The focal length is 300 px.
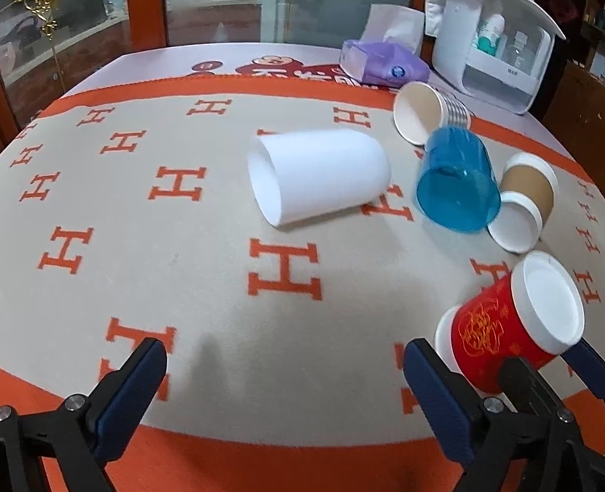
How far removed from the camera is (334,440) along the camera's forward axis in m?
0.128

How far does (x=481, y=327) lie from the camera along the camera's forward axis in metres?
0.130

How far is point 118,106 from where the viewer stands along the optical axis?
32.8 centimetres

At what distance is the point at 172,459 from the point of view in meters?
0.109

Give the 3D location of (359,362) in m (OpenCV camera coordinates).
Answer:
(0.033, 0.066, 0.157)

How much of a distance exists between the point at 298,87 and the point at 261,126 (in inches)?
5.43

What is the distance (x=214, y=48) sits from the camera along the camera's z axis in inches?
20.85

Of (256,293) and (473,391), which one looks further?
(256,293)

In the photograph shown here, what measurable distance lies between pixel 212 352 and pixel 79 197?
0.196 metres

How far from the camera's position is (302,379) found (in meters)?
0.147

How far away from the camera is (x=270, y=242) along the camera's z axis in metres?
0.202

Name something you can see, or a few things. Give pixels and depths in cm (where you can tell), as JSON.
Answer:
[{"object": "blue plastic cup", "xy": [458, 184]}, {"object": "brown sleeved cup", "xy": [525, 203], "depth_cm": 19.2}, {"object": "purple tissue pack", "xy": [384, 66], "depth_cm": 41.0}, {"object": "checked paper cup", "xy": [427, 119], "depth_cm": 29.8}, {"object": "white organiser box", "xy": [494, 49]}, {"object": "white cup", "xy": [321, 181], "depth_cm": 18.4}]

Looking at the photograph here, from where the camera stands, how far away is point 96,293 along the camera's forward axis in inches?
6.28

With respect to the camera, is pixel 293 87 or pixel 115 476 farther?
pixel 293 87

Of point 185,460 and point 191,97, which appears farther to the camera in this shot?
point 191,97

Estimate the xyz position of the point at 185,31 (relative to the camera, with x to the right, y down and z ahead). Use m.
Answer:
(-0.279, -0.547, 0.556)

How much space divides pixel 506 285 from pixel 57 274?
11.26 inches

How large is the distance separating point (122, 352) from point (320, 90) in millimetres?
398
